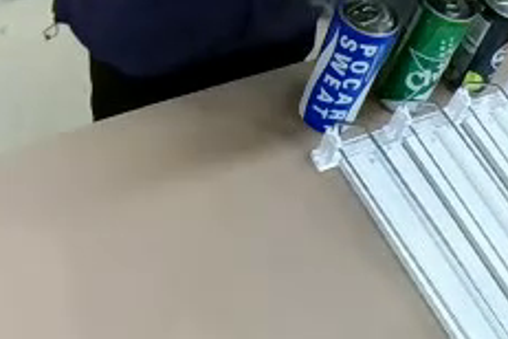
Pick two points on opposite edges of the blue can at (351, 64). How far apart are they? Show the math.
True span ≈ 4.9 cm
Endpoints: (321, 52), (376, 74)
Apparent span = √((376 − 321)² + (74 − 52)²) = 59 px
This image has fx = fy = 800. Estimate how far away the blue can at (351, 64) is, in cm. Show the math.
Depth = focal length × true span ÷ apparent span = 800 × 4.9 ÷ 59 = 66.4 cm
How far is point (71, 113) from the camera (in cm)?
164.5
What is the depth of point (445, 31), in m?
0.656
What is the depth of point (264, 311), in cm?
60.5
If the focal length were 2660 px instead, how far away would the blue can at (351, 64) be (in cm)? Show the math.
Depth = focal length × true span ÷ apparent span = 2660 × 4.9 ÷ 59 = 220.9 cm
